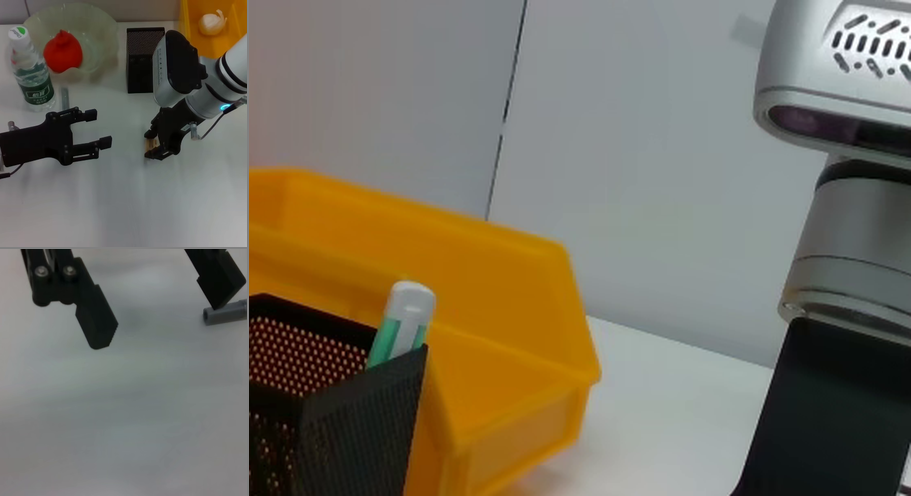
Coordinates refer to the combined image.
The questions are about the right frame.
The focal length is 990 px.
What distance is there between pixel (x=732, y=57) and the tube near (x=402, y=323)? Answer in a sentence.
In the real scene, pixel (x=732, y=57) and the tube near (x=402, y=323) are separated by 0.541 metres, point to point.
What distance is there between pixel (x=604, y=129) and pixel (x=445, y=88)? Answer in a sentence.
In the real scene, pixel (x=604, y=129) and pixel (x=445, y=88) are separated by 0.150 metres, point to point.
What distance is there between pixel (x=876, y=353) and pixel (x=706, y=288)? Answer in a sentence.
In the real scene, pixel (x=876, y=353) and pixel (x=706, y=288) are separated by 0.586 metres, point to point.
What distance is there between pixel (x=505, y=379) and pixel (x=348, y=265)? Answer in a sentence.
In the real scene, pixel (x=505, y=379) and pixel (x=348, y=265) are separated by 0.145 metres, point to point.
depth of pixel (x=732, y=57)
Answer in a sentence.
Relative to the camera, pixel (x=732, y=57) sits at a depth of 0.806 metres.
